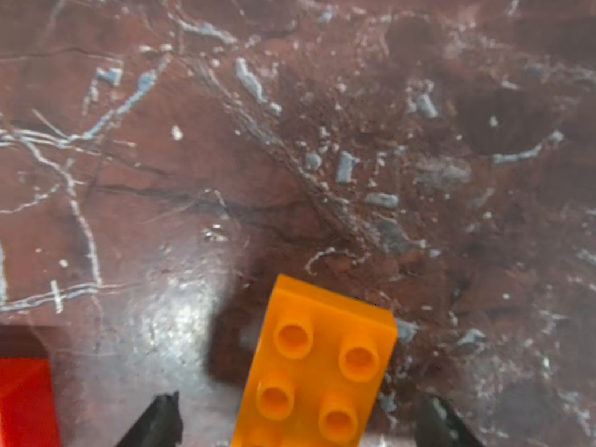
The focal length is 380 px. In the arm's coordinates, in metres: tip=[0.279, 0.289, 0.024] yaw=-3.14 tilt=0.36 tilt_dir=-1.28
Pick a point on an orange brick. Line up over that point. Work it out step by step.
Orange brick: at (329, 337)
Where the gripper would land: (298, 413)
Error right in the image ≈ 0.008 m
Error up in the image ≈ 0.019 m
Image right, in the arm's axes = (cos(yaw), sin(yaw)) = (cos(-3.14), sin(-3.14)) = (-1.000, -0.002)
Image up, in the arm's axes = (-sin(yaw), cos(yaw)) = (0.002, -1.000)
Move = error right × image right + error up × image up = 0.008 × (-1.000, -0.002) + 0.019 × (0.002, -1.000) = (-0.008, -0.019) m
Target = tip + move = (0.279, 0.289) + (-0.008, -0.019) = (0.271, 0.270) m
Length of the move = √((-0.008)² + (-0.019)²) = 0.021 m
Lined up already (within 0.02 m)? 0.021 ≥ 0.02, so no
